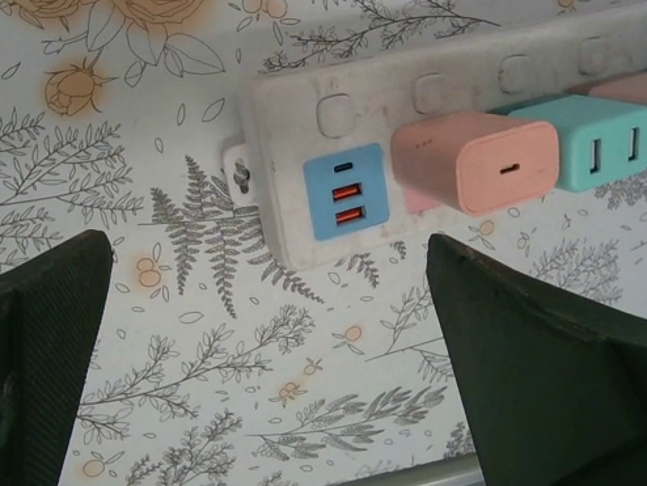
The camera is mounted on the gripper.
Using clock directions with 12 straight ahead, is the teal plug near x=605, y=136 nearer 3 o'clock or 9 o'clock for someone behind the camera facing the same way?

3 o'clock

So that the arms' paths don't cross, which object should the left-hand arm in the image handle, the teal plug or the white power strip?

the white power strip

